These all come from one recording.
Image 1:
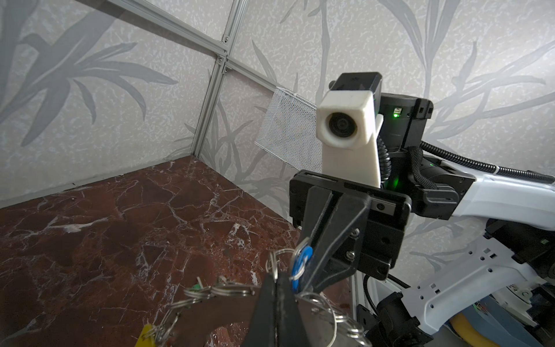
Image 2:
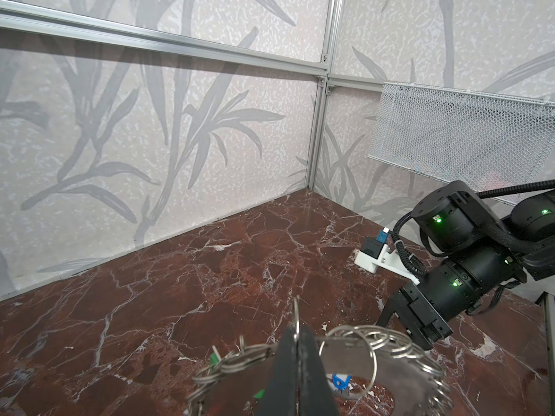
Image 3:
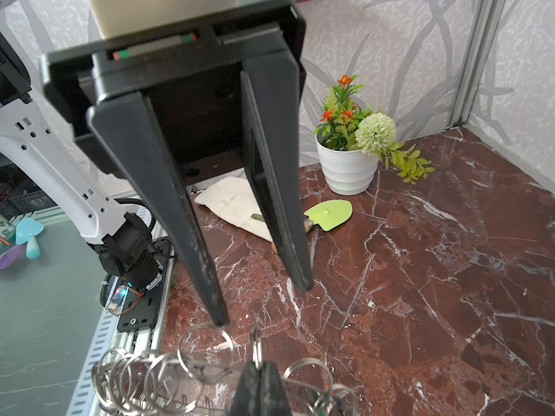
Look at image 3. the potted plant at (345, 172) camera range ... 54.1 cm
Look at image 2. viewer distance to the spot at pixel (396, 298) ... 28.7 cm
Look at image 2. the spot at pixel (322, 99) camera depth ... 79.6 cm
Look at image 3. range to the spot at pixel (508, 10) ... 57.7 cm
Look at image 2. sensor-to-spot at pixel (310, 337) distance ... 8.4 cm
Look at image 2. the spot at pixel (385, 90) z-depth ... 59.5 cm
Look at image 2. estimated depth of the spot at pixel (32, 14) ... 34.1 cm
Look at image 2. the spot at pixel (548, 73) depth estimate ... 42.3 cm
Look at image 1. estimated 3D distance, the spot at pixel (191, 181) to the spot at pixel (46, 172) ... 31.5 cm
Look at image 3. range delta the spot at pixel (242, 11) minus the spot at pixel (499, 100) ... -52.4 cm
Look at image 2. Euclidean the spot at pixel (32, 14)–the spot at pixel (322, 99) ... 67.1 cm
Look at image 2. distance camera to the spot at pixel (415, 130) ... 59.5 cm
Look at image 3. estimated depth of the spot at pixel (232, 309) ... 45.1 cm
